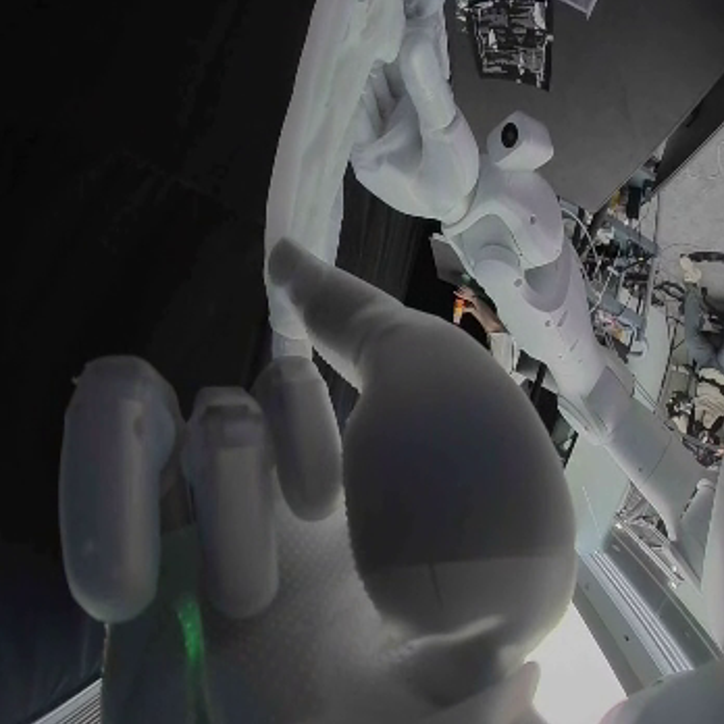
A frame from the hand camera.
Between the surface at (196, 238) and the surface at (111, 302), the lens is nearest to the surface at (111, 302).
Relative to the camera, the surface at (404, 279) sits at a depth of 2632 millimeters.
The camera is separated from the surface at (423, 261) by 2762 millimeters.
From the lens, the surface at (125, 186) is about 344 millimeters away.
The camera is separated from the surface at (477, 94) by 426 millimeters.
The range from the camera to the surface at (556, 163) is 487 millimeters.
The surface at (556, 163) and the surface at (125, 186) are 876 millimeters apart.
